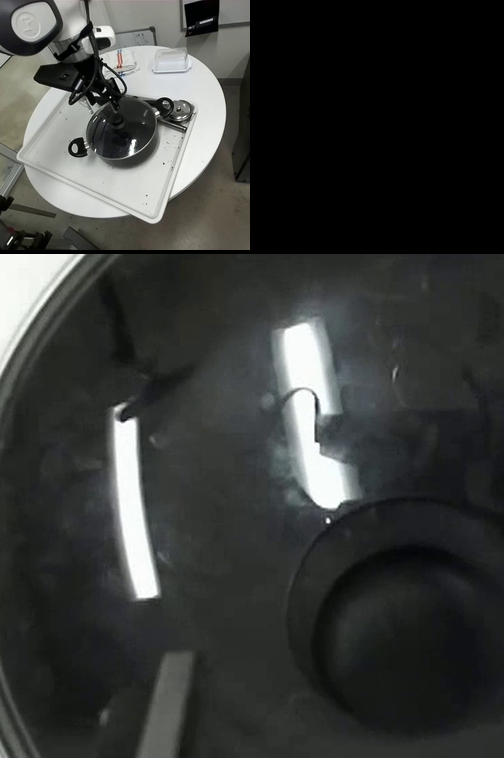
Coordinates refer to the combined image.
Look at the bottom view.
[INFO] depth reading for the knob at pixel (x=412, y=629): 21.6 cm
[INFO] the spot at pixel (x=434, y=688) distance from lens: 21.7 cm
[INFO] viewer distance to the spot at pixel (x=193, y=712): 13.3 cm
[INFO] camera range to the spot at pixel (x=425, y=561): 21.8 cm
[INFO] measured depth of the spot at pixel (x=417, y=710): 21.8 cm
